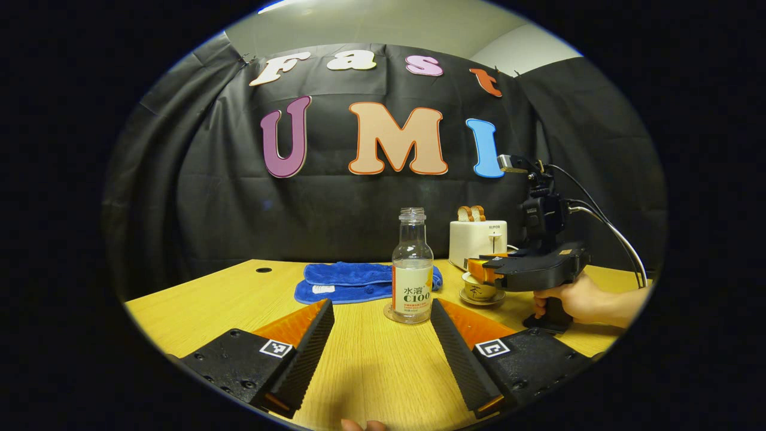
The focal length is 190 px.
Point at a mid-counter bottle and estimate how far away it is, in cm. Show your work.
Location: (412, 267)
Opposite edges: (392, 263), (434, 268)
Size in the image = √((434 - 392)² + (268 - 263)²) = 42 px
Real size ≈ 6.5 cm
Depth = focal length · real size / size in the image = 190 · 6.5 / 42 = 29.4 cm
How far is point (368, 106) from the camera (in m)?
0.609
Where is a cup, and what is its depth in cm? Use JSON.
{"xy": [479, 290], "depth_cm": 28.8}
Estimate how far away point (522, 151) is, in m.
0.682
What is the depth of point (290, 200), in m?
0.648
